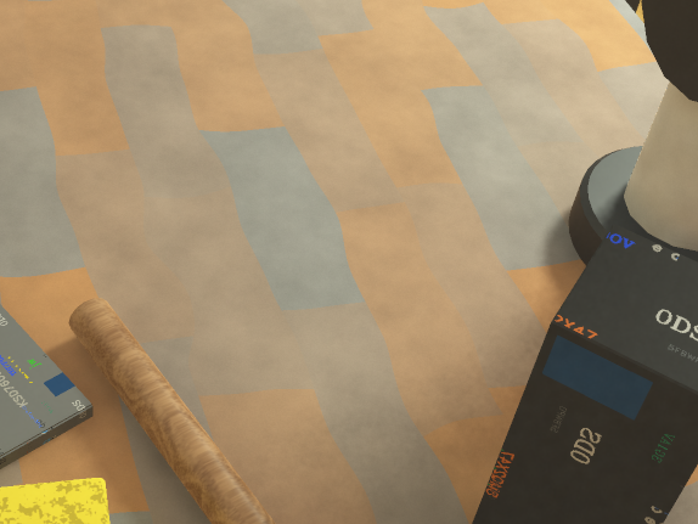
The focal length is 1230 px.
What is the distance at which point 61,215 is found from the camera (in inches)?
29.71

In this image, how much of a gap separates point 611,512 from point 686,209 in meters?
0.292

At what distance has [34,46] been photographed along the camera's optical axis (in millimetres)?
869

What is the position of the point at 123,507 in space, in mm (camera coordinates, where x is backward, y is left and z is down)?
(-616, 113, 123)

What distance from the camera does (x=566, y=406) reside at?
0.481 metres

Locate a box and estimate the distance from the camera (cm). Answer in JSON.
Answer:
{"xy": [606, 435], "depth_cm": 47.9}

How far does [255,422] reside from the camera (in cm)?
66.6

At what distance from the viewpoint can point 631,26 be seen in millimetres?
1002

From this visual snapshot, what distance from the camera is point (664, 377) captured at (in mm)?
447

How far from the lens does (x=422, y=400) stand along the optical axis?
69.4cm

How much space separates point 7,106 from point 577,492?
49.1 centimetres

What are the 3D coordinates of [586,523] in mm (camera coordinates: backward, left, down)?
(-514, -99, 109)

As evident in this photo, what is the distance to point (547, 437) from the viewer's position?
0.496m
